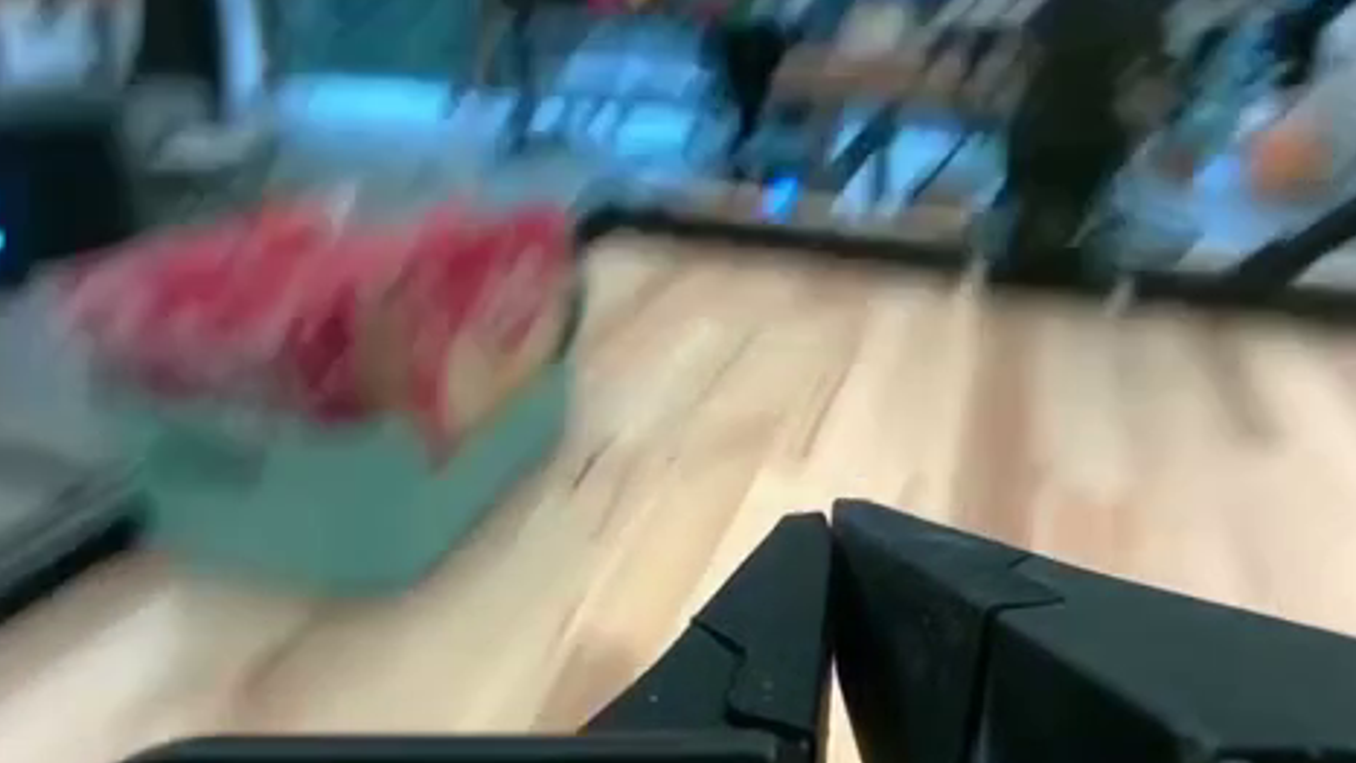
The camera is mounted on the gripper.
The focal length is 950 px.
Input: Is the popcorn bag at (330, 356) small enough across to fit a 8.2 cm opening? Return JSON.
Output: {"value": false}
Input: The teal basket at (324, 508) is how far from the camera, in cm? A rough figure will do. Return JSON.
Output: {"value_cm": 34}
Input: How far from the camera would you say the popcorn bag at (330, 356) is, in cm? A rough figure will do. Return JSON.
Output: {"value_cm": 33}
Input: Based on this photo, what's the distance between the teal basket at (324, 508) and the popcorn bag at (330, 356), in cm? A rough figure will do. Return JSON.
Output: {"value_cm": 6}
